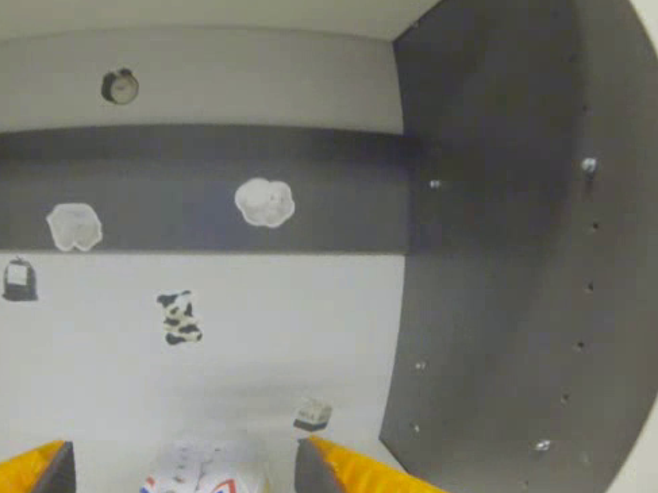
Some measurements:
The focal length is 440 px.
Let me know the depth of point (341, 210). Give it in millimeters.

396 millimeters

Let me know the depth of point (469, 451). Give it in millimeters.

272 millimeters

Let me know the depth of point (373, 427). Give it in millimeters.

419 millimeters

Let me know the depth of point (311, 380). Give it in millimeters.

397 millimeters

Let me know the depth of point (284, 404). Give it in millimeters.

391 millimeters

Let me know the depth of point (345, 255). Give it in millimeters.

399 millimeters

